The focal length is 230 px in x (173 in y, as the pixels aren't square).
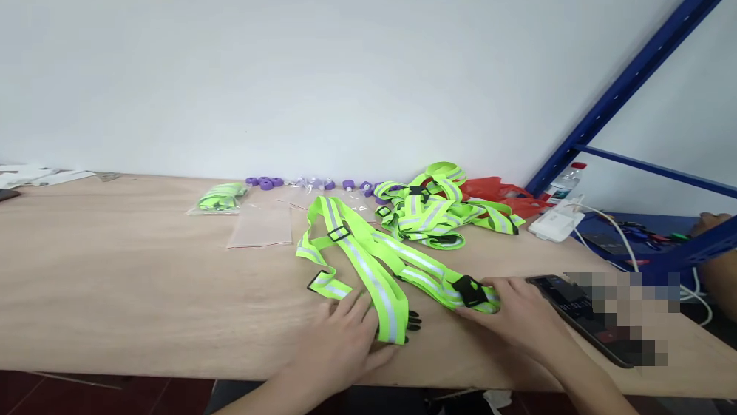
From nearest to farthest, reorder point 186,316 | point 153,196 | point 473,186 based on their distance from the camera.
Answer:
point 186,316
point 153,196
point 473,186

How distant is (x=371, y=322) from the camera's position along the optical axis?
31.7 centimetres

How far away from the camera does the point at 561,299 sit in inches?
18.75

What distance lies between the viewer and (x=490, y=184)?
2.566 ft

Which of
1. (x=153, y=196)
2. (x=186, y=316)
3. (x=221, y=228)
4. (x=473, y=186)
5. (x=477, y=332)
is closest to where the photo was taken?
(x=186, y=316)

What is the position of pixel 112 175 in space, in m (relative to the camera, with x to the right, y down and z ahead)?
(-0.822, -0.132, 0.617)

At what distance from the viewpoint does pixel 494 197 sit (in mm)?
788

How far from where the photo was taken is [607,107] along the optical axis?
25.33 inches

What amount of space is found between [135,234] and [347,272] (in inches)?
17.94

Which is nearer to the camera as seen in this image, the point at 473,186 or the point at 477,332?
the point at 477,332

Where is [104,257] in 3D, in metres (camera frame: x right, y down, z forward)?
(-0.491, 0.124, 0.366)

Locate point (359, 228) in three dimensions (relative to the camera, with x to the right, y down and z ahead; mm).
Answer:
(-26, 61, 527)

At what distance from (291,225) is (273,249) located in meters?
0.100

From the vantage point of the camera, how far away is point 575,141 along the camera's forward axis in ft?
2.325

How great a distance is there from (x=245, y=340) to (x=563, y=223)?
75.2cm

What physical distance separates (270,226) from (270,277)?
0.165 meters

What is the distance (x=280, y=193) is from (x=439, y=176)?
18.01 inches

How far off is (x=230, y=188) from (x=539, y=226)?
2.776 ft

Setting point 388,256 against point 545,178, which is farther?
point 545,178

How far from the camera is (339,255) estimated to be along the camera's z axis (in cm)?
47.5

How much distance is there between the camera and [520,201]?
723mm

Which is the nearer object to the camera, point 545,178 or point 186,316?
point 186,316

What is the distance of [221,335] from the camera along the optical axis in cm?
30.8
